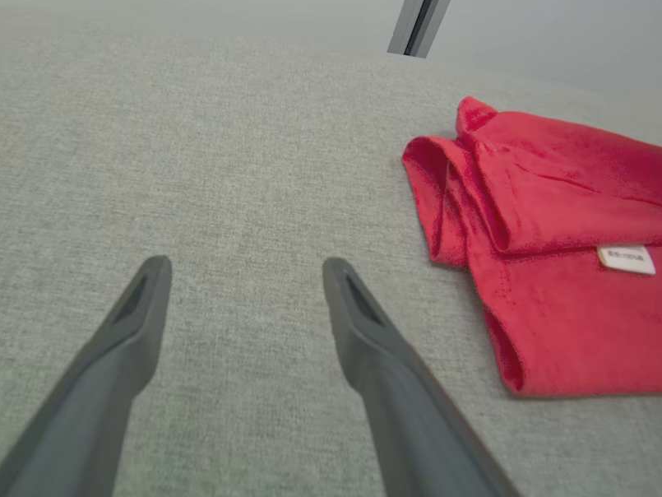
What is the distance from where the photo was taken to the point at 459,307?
6.79 inches

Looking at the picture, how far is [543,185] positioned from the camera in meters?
0.201

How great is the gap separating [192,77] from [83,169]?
0.118m

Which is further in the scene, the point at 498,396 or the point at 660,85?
the point at 660,85

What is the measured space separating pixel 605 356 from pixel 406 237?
84mm

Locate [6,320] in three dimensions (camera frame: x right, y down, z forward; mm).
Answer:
(-109, 25, 119)

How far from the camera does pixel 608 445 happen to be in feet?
0.494

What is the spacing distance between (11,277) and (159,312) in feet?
0.296

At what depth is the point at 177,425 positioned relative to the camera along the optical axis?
116mm

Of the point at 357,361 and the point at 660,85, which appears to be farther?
the point at 660,85

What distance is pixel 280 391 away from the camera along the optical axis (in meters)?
0.131

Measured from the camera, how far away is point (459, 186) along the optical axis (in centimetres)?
19.7

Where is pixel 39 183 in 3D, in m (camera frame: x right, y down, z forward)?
(-0.130, -0.029, 0.160)

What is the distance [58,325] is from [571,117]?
1.196ft

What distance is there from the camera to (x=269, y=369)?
0.135 m

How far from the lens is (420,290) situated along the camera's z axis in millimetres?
173

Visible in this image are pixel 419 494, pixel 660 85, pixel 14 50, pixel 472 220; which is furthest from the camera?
pixel 660 85

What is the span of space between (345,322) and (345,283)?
0.44 inches

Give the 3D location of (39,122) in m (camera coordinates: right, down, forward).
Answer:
(-0.154, -0.068, 0.190)

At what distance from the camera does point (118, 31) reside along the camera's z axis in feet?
0.976

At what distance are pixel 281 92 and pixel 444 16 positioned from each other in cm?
52.6

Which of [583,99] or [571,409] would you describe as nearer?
[571,409]

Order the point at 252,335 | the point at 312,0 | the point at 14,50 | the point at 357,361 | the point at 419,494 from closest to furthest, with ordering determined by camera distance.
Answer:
the point at 419,494, the point at 357,361, the point at 252,335, the point at 14,50, the point at 312,0
